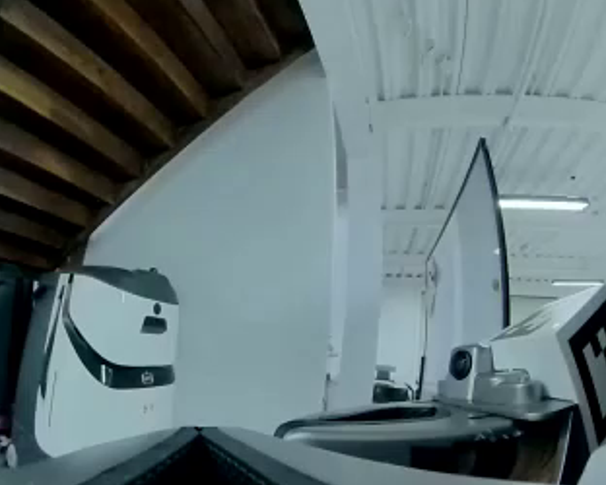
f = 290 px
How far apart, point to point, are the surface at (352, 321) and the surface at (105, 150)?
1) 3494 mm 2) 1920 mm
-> 2)
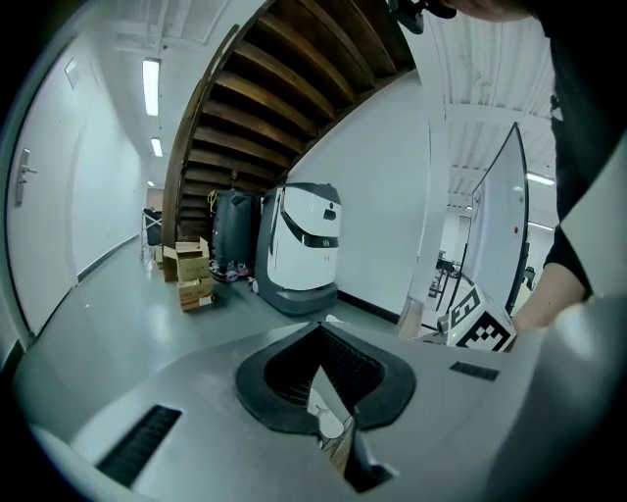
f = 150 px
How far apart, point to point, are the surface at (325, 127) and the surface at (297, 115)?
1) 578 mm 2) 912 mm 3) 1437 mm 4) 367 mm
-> 4)
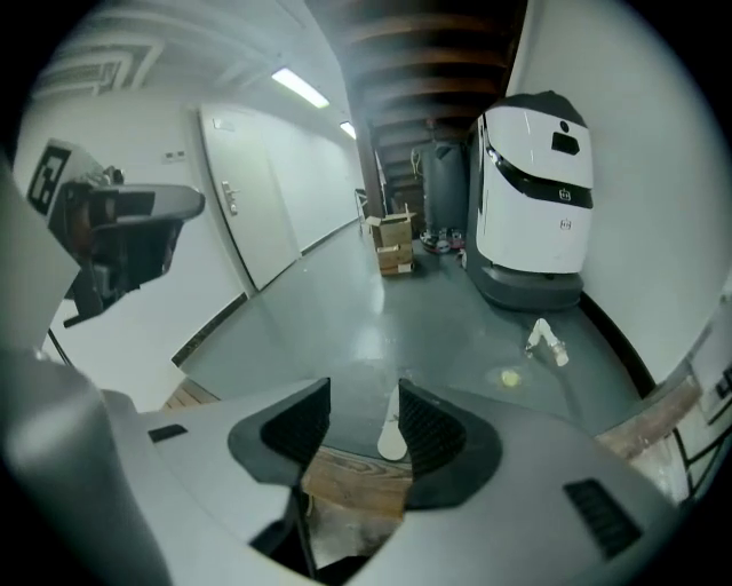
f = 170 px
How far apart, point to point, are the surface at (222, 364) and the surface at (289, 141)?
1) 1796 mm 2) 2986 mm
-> 2)
